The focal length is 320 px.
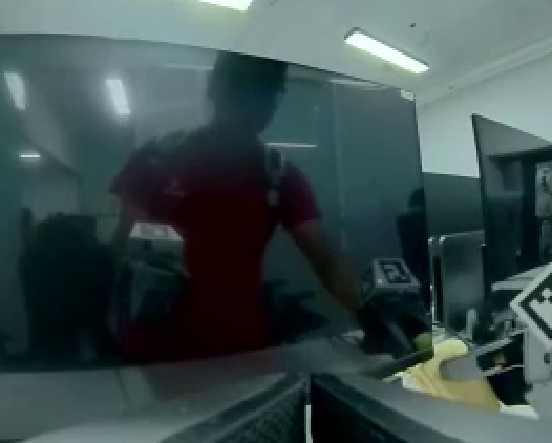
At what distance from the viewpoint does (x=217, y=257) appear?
29.8 centimetres

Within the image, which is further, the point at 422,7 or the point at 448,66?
the point at 448,66

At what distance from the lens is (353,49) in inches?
138.98

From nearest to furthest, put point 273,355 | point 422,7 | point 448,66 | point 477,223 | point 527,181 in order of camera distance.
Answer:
point 273,355 < point 527,181 < point 477,223 < point 422,7 < point 448,66

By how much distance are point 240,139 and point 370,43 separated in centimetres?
299.3

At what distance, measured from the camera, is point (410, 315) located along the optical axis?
15.06 inches

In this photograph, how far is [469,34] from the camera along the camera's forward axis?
3.163 meters

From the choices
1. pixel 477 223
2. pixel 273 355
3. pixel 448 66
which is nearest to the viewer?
pixel 273 355

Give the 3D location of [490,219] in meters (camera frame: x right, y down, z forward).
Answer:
(0.364, -0.002, 0.472)

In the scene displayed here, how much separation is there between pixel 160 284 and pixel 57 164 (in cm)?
13.6

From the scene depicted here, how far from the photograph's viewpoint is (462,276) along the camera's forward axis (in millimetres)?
730

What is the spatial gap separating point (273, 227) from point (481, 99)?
432.8 centimetres

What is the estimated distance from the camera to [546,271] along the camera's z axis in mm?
266

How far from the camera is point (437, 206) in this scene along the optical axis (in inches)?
39.58

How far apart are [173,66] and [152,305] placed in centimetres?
22.3

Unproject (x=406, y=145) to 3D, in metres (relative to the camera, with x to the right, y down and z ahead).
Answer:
(0.172, -0.100, 0.391)

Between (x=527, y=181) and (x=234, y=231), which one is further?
(x=527, y=181)

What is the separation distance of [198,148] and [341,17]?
139.66 inches

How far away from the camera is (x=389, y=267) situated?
37.5 cm

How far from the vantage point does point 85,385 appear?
0.807ft

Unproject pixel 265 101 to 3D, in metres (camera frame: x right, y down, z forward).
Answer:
(-0.012, -0.124, 0.317)

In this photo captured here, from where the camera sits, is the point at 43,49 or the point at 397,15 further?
the point at 397,15

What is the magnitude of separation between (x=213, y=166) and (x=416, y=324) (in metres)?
0.320
